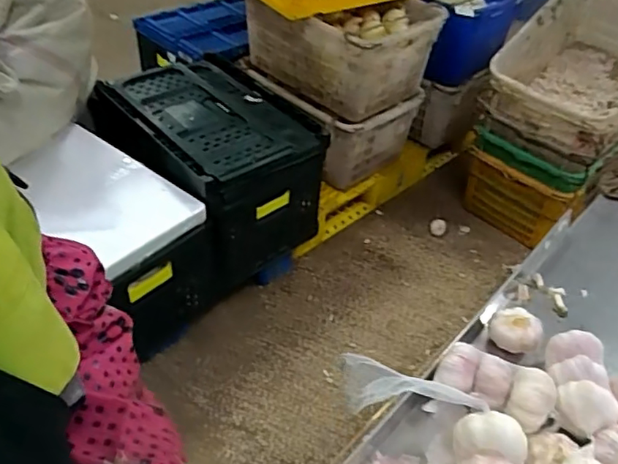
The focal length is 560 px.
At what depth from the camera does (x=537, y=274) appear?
0.746m

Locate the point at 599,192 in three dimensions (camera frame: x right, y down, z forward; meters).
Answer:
(0.495, -0.067, 0.920)

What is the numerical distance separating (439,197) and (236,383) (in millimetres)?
1085

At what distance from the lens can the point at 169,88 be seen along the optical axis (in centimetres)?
165.3

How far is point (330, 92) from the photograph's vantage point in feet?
5.660

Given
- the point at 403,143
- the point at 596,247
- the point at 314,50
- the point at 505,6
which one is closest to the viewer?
the point at 596,247

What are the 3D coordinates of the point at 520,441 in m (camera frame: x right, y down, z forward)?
(0.198, 0.196, 0.509)

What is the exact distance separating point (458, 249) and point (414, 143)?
0.486 m

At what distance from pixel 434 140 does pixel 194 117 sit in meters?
1.042

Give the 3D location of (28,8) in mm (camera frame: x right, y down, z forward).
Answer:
(-567, -453, 1162)

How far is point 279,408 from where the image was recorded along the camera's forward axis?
153.4cm

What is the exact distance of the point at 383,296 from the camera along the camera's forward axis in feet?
6.072

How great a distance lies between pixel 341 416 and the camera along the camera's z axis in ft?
4.981

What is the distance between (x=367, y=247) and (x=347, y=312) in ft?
0.982

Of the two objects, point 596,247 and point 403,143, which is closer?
point 596,247

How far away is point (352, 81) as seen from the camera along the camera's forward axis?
1622 millimetres

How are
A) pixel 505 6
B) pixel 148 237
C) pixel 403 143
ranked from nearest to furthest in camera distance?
pixel 148 237 < pixel 505 6 < pixel 403 143

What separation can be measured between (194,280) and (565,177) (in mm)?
1203

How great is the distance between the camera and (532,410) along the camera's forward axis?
21.19 inches

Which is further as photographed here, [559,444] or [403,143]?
[403,143]

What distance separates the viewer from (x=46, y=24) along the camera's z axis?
116.7cm

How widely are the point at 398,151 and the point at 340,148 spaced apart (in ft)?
1.200

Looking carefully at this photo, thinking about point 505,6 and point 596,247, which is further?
point 505,6
